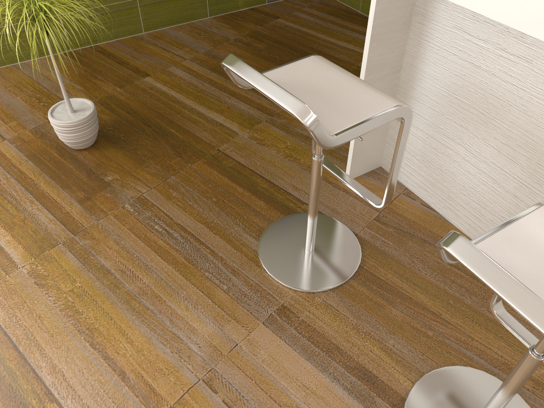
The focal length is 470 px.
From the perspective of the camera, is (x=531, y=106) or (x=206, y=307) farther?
(x=206, y=307)

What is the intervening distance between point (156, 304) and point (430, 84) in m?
1.35

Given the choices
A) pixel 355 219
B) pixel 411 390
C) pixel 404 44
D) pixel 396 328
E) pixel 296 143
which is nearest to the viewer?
pixel 411 390

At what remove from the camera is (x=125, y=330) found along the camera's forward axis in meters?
1.66

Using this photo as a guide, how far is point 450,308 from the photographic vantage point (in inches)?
68.2

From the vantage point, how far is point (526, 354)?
1092 mm

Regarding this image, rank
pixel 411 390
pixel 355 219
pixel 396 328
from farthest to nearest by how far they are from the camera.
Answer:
1. pixel 355 219
2. pixel 396 328
3. pixel 411 390

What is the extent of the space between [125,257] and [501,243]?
141cm

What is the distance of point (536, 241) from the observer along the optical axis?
0.98 m

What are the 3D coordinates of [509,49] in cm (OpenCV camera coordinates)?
(77, -50, 152)

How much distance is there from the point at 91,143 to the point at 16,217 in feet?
1.77

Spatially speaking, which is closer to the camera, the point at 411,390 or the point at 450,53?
the point at 411,390

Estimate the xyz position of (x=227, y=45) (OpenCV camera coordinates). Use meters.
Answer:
(-0.31, -1.10, 3.27)

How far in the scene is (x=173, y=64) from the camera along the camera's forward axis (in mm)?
3066

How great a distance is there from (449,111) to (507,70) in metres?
0.30

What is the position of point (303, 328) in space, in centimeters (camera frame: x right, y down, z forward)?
(11, 44, 167)

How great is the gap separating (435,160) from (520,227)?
39.9 inches

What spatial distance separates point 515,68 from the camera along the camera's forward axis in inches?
60.1

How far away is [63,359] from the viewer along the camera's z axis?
158 centimetres

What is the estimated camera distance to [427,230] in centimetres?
201

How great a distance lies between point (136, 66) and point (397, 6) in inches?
73.8

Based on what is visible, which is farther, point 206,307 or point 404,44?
point 404,44

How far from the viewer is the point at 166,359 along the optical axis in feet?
5.19
